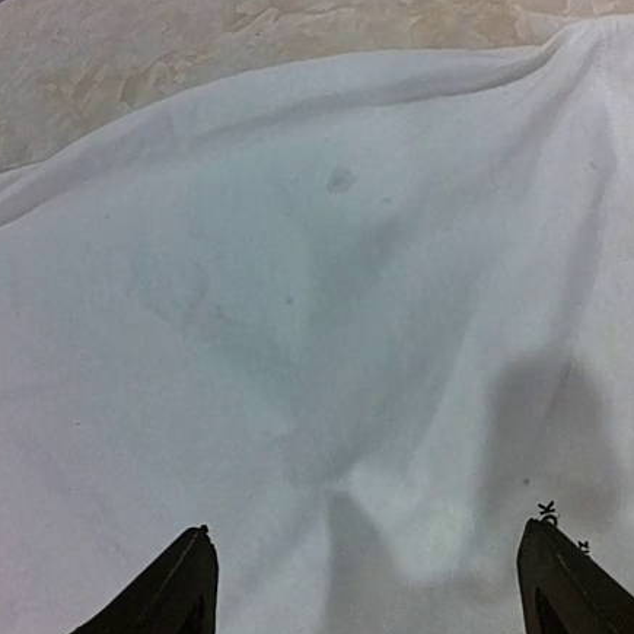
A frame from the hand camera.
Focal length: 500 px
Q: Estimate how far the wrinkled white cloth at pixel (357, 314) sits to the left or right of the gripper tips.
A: left 0.1 inches
